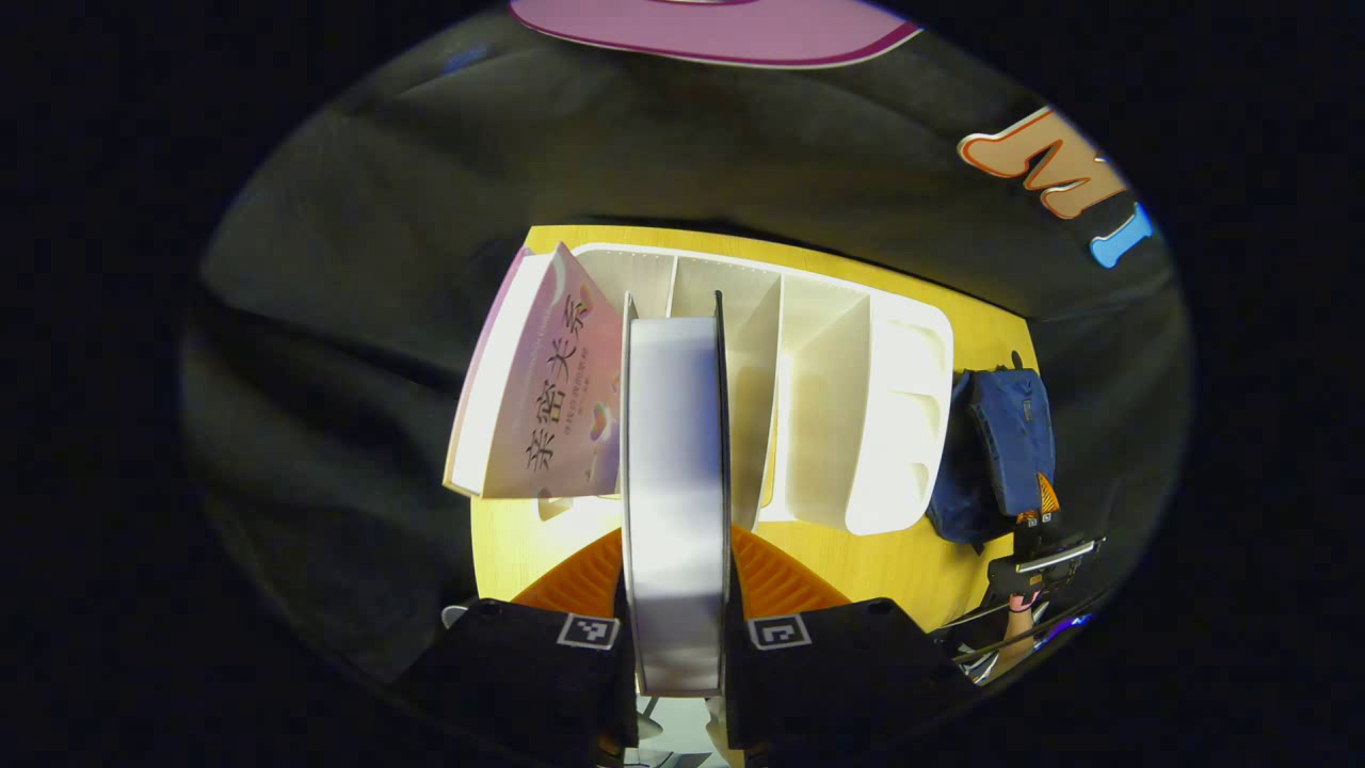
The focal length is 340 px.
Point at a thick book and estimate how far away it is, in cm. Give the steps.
Location: (675, 492)
Opposite edges: (622, 509), (729, 505)
Apparent span = sqrt((729 - 622)^2 + (509 - 505)^2) = 107 px
Physical span: about 3.5 cm
Depth = focal length * physical span / apparent span = 340 * 3.5 / 107 = 11.1 cm
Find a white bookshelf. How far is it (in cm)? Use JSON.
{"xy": [842, 415], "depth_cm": 27.7}
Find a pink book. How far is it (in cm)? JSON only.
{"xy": [549, 400], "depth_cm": 17.4}
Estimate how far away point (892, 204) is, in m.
0.275
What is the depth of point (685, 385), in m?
0.119
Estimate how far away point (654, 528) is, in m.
0.103
